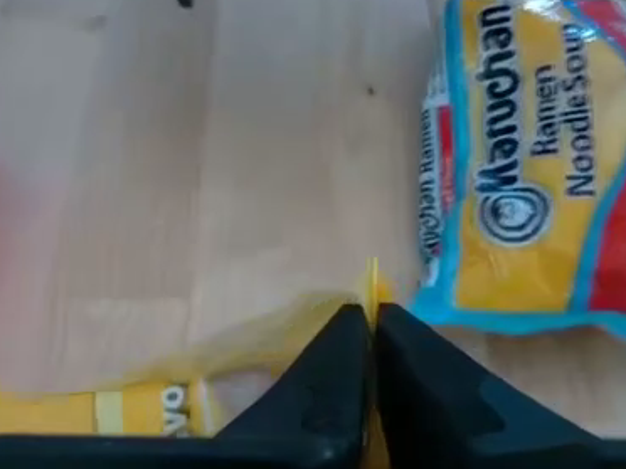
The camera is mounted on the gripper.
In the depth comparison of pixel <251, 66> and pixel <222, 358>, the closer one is pixel <222, 358>.
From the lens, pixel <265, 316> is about 17.7 cm away.
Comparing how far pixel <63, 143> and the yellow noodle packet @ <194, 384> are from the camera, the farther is pixel <63, 143>.
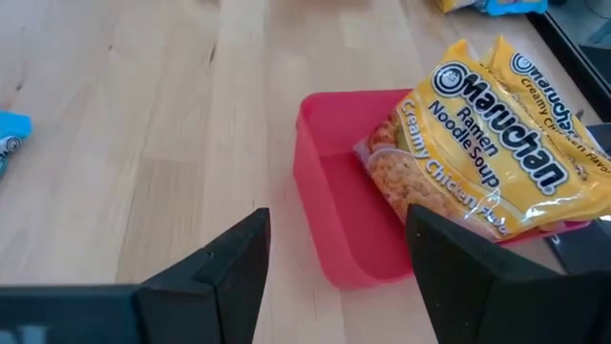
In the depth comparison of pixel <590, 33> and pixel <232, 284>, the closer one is pixel <232, 284>.
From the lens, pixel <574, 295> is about 4.7 cm away.
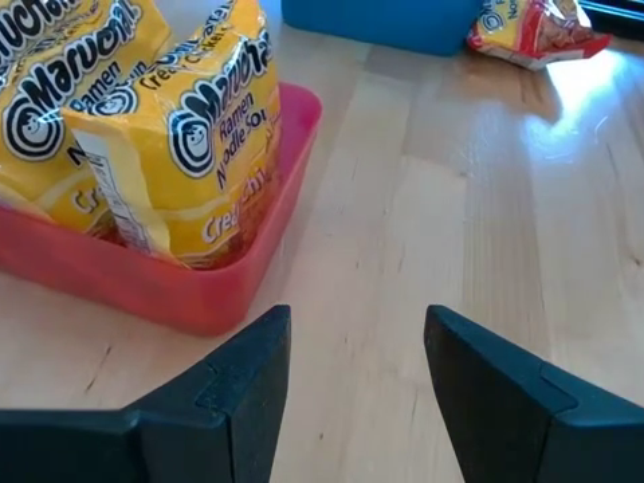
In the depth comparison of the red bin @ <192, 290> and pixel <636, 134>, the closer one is the red bin @ <192, 290>.
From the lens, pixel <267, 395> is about 7.8 cm away.
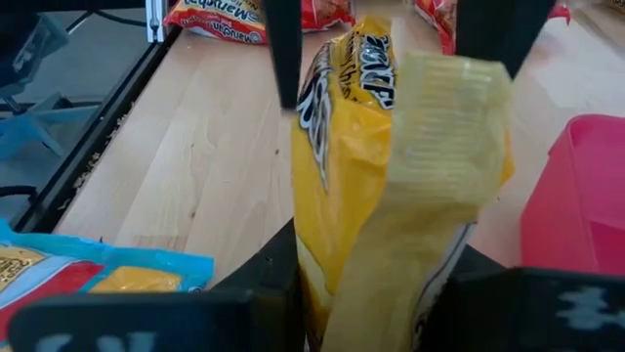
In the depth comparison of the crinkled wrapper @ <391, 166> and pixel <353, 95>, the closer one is the crinkled wrapper @ <391, 166>.
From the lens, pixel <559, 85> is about 28.1 cm away.
